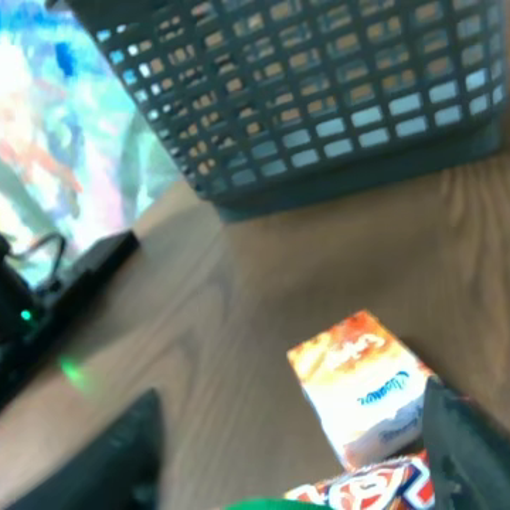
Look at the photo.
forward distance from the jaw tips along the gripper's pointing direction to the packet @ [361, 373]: 4 inches.
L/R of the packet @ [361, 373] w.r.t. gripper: Right.
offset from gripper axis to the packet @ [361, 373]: Right 1 inch, then down 3 inches.
